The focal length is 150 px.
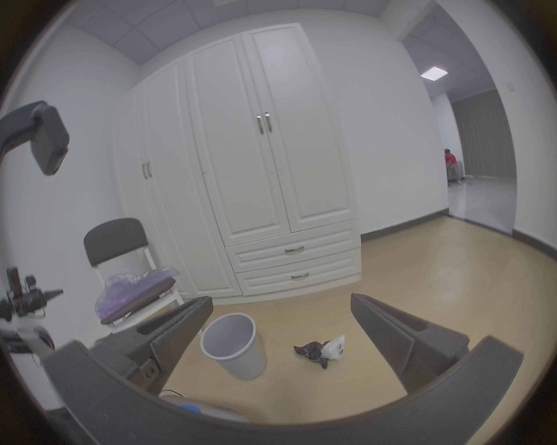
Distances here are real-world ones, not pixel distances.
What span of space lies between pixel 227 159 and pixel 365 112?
1.360 meters

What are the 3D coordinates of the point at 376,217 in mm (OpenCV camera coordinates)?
(985, -56, 1352)

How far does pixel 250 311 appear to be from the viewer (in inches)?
34.95

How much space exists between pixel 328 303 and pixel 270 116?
1.089 meters

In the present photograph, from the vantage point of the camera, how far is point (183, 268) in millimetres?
911

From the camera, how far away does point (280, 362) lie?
0.516m

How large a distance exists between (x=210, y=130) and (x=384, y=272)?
55.92 inches

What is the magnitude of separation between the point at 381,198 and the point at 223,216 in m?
1.421

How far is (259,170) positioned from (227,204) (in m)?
0.253

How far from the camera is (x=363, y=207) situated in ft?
4.369

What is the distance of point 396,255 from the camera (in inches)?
40.43

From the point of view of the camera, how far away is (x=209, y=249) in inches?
34.13

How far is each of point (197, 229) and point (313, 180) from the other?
71.9 centimetres

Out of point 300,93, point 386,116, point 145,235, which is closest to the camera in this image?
point 300,93

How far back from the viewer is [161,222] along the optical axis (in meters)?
0.830

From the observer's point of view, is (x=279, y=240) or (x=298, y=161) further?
(x=279, y=240)

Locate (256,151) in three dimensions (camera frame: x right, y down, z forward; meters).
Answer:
(-0.115, -0.371, 0.725)

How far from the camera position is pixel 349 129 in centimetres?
116.2

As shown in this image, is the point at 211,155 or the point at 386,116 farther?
the point at 386,116

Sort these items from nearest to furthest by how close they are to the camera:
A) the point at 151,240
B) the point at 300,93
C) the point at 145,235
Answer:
the point at 300,93, the point at 145,235, the point at 151,240

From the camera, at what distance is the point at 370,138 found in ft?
3.834

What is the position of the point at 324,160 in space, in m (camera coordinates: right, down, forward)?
(0.240, -0.325, 0.730)
